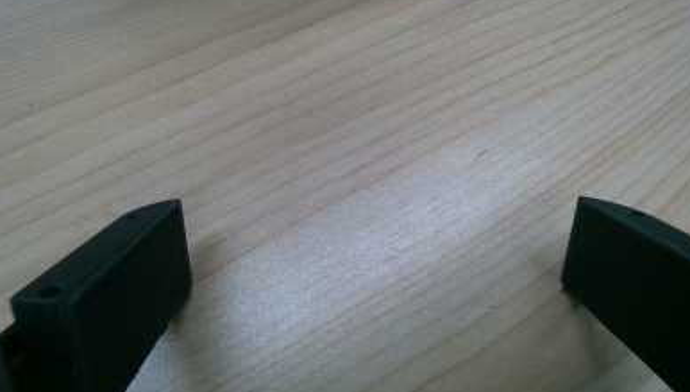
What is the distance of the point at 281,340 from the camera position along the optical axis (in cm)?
8.2

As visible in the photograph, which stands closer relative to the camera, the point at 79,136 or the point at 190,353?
the point at 190,353

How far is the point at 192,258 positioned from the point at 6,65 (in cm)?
9.3

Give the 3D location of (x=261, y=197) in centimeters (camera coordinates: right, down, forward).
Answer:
(-2.1, 0.0, 9.6)

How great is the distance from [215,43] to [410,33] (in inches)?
2.42

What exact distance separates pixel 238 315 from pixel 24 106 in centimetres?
9.0

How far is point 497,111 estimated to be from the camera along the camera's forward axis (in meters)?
0.108

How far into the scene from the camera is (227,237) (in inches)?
3.59

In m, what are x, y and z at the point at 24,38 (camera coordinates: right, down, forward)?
(-0.105, -0.051, 0.122)

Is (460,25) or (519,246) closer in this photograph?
(519,246)

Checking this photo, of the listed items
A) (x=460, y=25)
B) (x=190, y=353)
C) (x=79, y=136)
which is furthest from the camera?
(x=460, y=25)

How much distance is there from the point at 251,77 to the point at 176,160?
3.3 centimetres

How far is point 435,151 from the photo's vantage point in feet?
0.335

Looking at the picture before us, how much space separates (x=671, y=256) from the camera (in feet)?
0.195

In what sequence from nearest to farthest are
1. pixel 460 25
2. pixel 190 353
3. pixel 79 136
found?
pixel 190 353, pixel 79 136, pixel 460 25

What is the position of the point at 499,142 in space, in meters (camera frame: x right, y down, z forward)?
(0.041, -0.014, 0.104)

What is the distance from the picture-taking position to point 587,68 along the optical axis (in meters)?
0.116

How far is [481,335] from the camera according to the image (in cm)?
8.2

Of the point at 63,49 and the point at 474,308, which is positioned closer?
the point at 474,308

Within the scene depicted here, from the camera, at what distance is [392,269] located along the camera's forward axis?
8.8cm

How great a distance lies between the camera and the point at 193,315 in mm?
77

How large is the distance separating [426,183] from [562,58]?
62 millimetres
